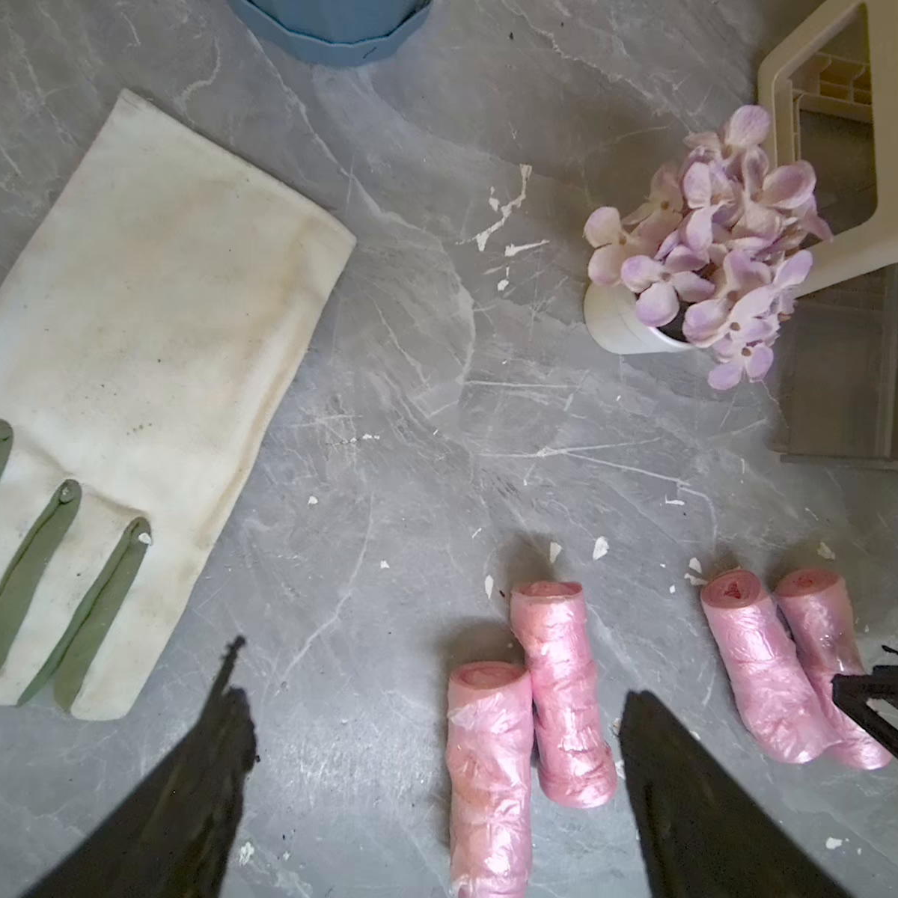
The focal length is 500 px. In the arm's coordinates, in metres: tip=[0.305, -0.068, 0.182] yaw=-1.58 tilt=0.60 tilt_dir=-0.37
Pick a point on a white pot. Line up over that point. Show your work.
White pot: at (614, 322)
Spot straight below the gripper: (352, 569)
Gap right in the image ≈ 0.139 m
Gap up in the image ≈ 0.124 m
Image right, in the arm's axes = (cos(yaw), sin(yaw)) = (cos(-1.58), sin(-1.58)) = (-0.009, -1.000)
Image up, in the arm's axes = (-sin(yaw), cos(yaw)) = (1.000, -0.009)
Move = gap right * image right + gap up * image up = 0.139 * (-0.009, -1.000) + 0.124 * (1.000, -0.009) = (0.123, -0.140) m
Goal = tip + move = (0.305, -0.068) + (0.123, -0.140) = (0.428, -0.208) m
Length of the move = sqrt(0.123^2 + (-0.140)^2) = 0.186 m
Lined up already (within 0.02 m)? 0.186 >= 0.02, so no
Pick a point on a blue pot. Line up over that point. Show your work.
Blue pot: at (334, 32)
Spot straight below the gripper: (352, 569)
Gap right in the image ≈ -0.013 m
Gap up in the image ≈ 0.257 m
Image right, in the arm's axes = (cos(yaw), sin(yaw)) = (cos(-1.58), sin(-1.58)) = (-0.009, -1.000)
Image up, in the arm's axes = (-sin(yaw), cos(yaw)) = (1.000, -0.009)
Move = gap right * image right + gap up * image up = -0.013 * (-0.009, -1.000) + 0.257 * (1.000, -0.009) = (0.257, 0.011) m
Goal = tip + move = (0.305, -0.068) + (0.257, 0.011) = (0.562, -0.057) m
Length of the move = sqrt(0.257^2 + 0.011^2) = 0.257 m
Lined up already (within 0.02 m)? 0.257 >= 0.02, so no
